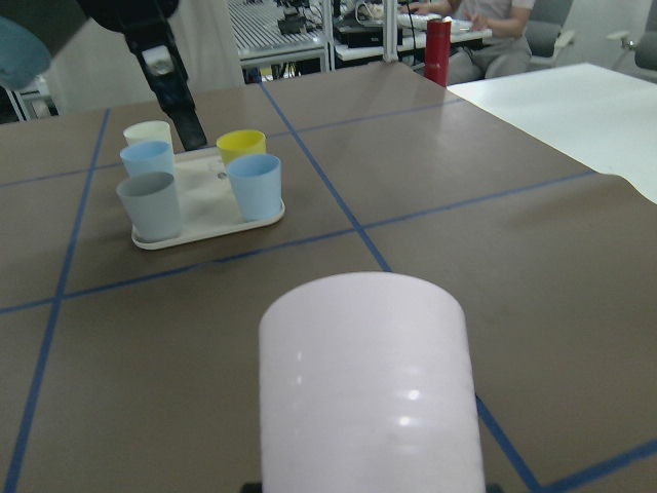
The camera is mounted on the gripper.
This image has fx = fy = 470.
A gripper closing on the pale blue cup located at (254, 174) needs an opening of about 66 millimeters.
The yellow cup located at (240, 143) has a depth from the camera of 732 millimeters.
